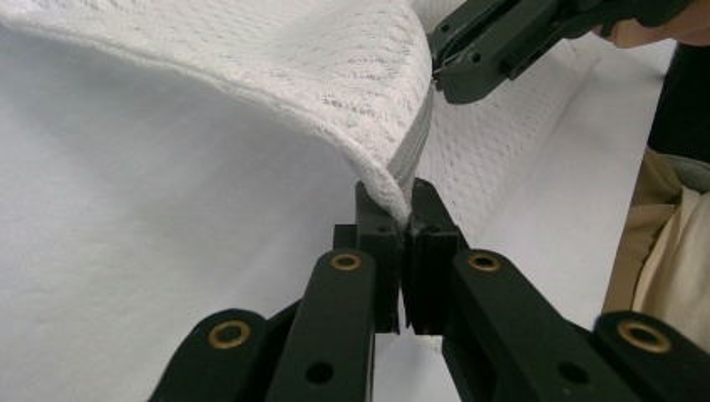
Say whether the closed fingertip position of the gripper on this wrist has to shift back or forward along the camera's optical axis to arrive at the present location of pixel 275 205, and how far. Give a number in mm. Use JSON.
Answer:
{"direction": "forward", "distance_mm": 26}

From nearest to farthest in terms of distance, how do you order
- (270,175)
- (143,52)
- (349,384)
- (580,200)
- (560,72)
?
(349,384) < (143,52) < (270,175) < (580,200) < (560,72)

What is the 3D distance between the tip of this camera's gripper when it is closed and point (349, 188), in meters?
0.04

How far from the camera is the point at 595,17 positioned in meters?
0.13

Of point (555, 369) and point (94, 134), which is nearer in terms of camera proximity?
point (555, 369)

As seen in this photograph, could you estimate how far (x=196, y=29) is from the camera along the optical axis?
0.14 m

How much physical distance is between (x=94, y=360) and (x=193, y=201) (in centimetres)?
5.5

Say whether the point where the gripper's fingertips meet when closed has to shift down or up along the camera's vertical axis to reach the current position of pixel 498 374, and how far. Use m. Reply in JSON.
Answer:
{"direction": "down", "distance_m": 0.019}

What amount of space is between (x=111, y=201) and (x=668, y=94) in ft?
1.31

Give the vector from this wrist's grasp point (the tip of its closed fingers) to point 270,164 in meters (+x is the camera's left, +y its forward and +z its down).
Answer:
(0.043, 0.030, -0.021)

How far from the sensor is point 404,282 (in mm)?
88

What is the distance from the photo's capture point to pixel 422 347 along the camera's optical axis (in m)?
0.14

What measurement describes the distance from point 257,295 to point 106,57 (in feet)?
0.30

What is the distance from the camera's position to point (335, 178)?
150 millimetres

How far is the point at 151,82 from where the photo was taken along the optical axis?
12.3cm

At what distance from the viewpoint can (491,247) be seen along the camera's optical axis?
173mm

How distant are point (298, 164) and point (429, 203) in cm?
7.2

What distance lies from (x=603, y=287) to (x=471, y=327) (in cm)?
17.6

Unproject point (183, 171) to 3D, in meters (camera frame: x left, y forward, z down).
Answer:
(0.060, 0.128, -0.010)

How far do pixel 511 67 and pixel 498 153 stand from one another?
6.4cm

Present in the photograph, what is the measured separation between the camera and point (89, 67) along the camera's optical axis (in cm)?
11.3

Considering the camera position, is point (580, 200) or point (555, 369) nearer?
point (555, 369)

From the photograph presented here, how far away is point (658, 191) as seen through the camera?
25.2 cm

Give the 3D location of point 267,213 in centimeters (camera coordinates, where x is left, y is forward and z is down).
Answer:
(3.2, 13.6, 0.5)

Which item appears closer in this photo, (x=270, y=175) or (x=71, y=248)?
(x=71, y=248)

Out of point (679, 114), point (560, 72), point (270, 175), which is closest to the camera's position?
point (270, 175)

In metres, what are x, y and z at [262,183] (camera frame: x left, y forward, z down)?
(0.035, 0.139, -0.006)
